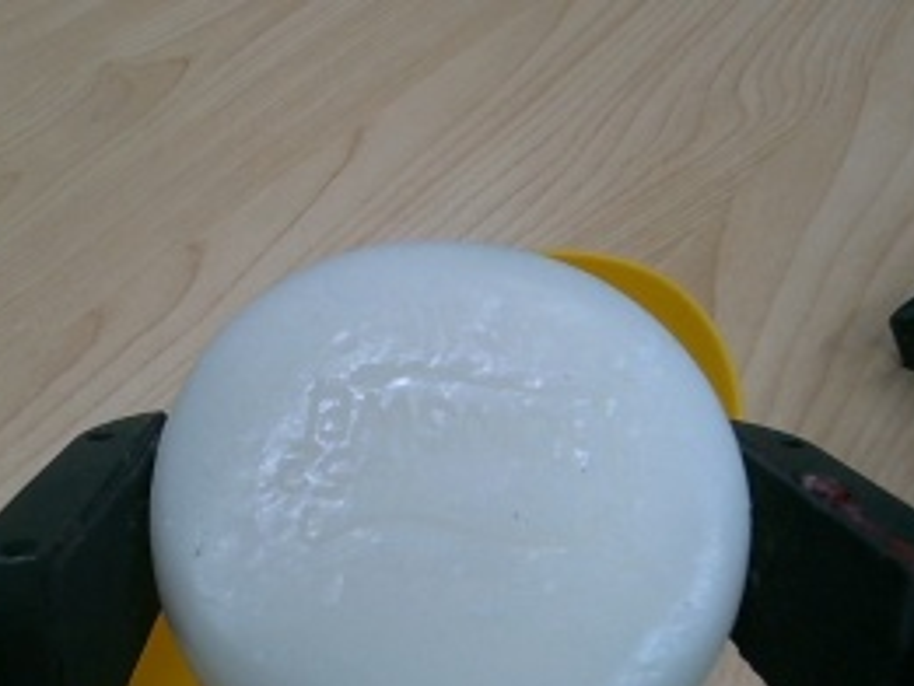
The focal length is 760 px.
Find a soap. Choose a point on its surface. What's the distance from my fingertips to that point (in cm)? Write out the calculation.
Where the fingertips would meet: at (422, 471), depth ~ 11.4 cm
Soap: at (453, 495), depth ~ 7.5 cm
Forward = object depth - fingertip depth = 7.5 - 11.4 = -3.9 cm
Right of the fingertips ~ 0.0 cm
Down from the fingertips ~ 0.0 cm
Straight-line distance = sqrt(forward**2 + right**2 + down**2) = sqrt((-3.9)**2 + 0.0**2 + 0.0**2) = 3.9 cm
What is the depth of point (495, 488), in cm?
7.5
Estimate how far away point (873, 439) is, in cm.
19.1
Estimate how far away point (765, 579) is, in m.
0.083
